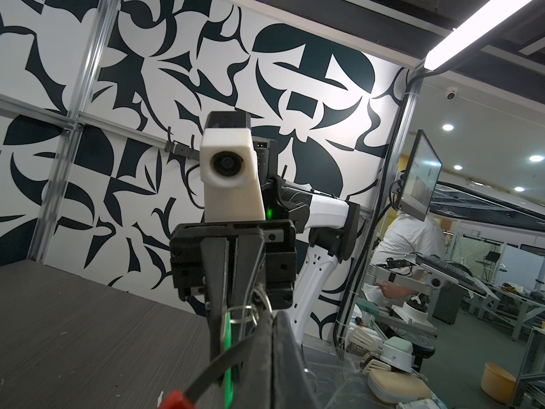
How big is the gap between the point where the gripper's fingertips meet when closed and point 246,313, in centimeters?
4.4

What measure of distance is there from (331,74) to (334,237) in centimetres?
54.6

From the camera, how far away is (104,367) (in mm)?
459

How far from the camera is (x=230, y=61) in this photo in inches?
29.31

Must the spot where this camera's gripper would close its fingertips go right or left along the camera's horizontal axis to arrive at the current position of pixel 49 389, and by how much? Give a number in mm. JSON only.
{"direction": "left", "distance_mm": 371}

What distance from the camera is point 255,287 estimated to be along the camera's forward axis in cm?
17.3

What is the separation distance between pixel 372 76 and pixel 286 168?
41.3 centimetres

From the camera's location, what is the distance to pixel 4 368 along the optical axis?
1.316 ft

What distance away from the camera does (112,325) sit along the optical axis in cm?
56.6

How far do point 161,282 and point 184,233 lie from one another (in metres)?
0.703

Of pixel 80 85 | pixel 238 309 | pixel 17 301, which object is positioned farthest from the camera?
pixel 80 85

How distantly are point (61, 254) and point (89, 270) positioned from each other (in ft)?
0.340

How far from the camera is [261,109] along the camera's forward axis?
29.68 inches

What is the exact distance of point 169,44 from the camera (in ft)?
2.416

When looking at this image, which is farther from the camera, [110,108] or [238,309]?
[110,108]

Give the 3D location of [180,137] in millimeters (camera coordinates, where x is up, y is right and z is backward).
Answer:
(210, -306, -750)

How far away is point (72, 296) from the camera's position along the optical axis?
0.615m

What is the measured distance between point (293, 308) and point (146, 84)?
77.9 cm

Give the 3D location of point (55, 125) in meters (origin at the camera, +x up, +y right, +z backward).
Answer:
(0.226, -0.665, -0.688)

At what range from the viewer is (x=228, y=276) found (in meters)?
0.168

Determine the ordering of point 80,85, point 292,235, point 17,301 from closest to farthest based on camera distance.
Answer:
1. point 292,235
2. point 17,301
3. point 80,85

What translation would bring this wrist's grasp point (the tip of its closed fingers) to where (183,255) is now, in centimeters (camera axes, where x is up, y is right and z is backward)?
(1.1, -6.7, -8.0)

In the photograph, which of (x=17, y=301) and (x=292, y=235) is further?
(x=17, y=301)

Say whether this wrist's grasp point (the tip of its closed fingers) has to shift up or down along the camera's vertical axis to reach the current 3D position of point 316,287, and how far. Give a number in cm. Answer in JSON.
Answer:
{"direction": "down", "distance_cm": 11.4}

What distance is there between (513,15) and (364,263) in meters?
0.636

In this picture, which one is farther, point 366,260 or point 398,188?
point 366,260

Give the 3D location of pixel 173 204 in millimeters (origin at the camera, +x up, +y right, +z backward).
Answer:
(1, -330, -764)
